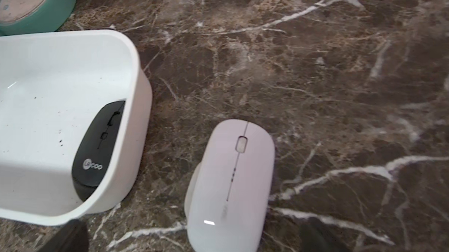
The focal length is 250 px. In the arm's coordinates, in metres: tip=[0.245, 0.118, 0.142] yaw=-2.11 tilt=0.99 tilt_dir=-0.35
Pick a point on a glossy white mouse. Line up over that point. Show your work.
Glossy white mouse: pixel (230, 186)
Where the gripper would land: (228, 237)
Error right in the picture ≈ 0.004 m
Error up in the picture ≈ 0.033 m
Picture right, in the arm's axes = (cos(yaw), sin(yaw)) = (cos(-2.11), sin(-2.11)) = (-0.513, -0.858)
Picture up, in the arm's axes = (-sin(yaw), cos(yaw)) = (0.858, -0.513)
Move = error right × picture right + error up × picture up = 0.004 × (-0.513, -0.858) + 0.033 × (0.858, -0.513) = (0.026, -0.020) m
New position = tip + move = (0.245, 0.118) + (0.026, -0.020) = (0.271, 0.098) m
Distance to move = √(0.026² + (-0.020)²) = 0.033 m
Lined up already (within 0.02 m)? 0.033 ≥ 0.02, so no
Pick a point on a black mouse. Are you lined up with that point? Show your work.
Black mouse: pixel (93, 154)
Where the gripper would land: (228, 237)
Error right in the picture ≈ -0.120 m
Error up in the picture ≈ 0.062 m
Picture right, in the arm's axes = (cos(yaw), sin(yaw)) = (cos(-2.11), sin(-2.11)) = (-0.513, -0.858)
Picture up, in the arm's axes = (-sin(yaw), cos(yaw)) = (0.858, -0.513)
Move = error right × picture right + error up × picture up = -0.120 × (-0.513, -0.858) + 0.062 × (0.858, -0.513) = (0.115, 0.071) m
New position = tip + move = (0.245, 0.118) + (0.115, 0.071) = (0.360, 0.189) m
Distance to move = √(0.115² + 0.071²) = 0.135 m
Lined up (within 0.02 m)? 0.135 ≥ 0.02, so no
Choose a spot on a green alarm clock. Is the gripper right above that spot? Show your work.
Green alarm clock: pixel (32, 3)
Where the gripper would land: (228, 237)
Error right in the picture ≈ -0.258 m
Error up in the picture ≈ 0.269 m
Picture right, in the arm's axes = (cos(yaw), sin(yaw)) = (cos(-2.11), sin(-2.11)) = (-0.513, -0.858)
Picture up, in the arm's axes = (-sin(yaw), cos(yaw)) = (0.858, -0.513)
Move = error right × picture right + error up × picture up = -0.258 × (-0.513, -0.858) + 0.269 × (0.858, -0.513) = (0.363, 0.083) m
New position = tip + move = (0.245, 0.118) + (0.363, 0.083) = (0.608, 0.201) m
Distance to move = √(0.363² + 0.083²) = 0.372 m
Lined up (within 0.02 m)? 0.372 ≥ 0.02, so no
